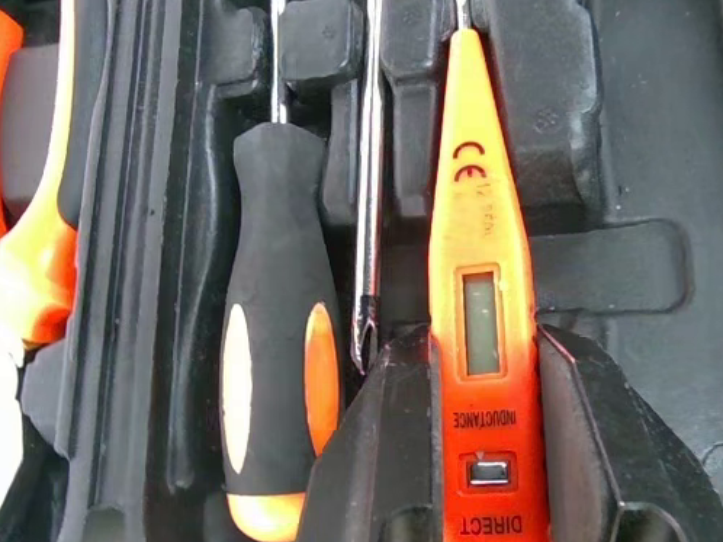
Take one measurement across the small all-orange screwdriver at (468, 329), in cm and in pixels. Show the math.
Real span ≈ 1.7 cm
Endpoints: (429, 331), (537, 326)
Span in pixels = sqrt((537 - 429)^2 + (331 - 326)^2) = 108 px
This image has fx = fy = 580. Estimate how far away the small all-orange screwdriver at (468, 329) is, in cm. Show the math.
Distance from the camera = focal length * real span / span in pixels = 580 * 1.7 / 108 = 9.1 cm
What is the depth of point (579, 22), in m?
0.106
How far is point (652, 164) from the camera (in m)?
0.116
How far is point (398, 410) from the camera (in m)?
0.075
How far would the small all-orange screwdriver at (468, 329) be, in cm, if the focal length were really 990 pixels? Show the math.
Distance from the camera = focal length * real span / span in pixels = 990 * 1.7 / 108 = 15.6 cm
